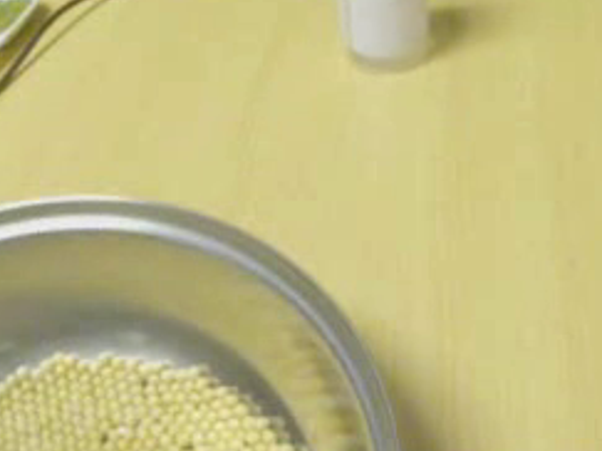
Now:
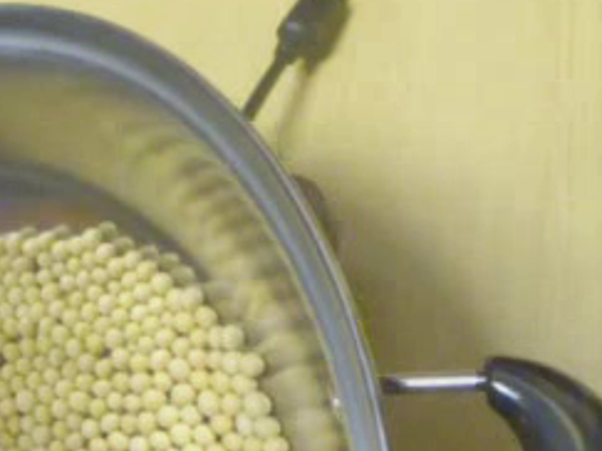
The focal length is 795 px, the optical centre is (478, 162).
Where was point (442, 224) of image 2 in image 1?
out of view
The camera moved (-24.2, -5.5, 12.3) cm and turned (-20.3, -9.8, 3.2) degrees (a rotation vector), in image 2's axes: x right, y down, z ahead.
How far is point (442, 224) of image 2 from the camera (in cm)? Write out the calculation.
In image 1: out of view, so can't triangulate
Depth ≈ 28.6 cm
